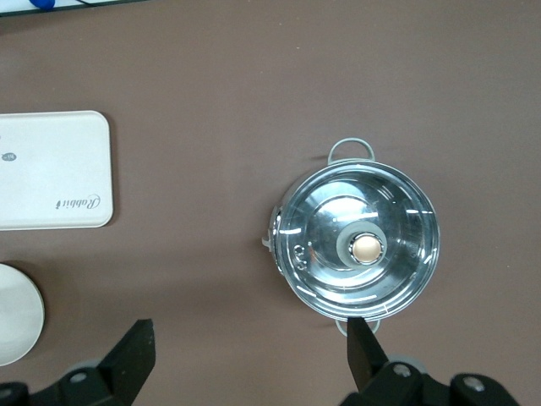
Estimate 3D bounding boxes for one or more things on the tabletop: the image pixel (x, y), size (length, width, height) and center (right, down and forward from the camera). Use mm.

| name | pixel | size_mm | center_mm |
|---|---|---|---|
| glass lidded pot | [350, 238] | [247, 237, 185] | [130, 55, 522] |

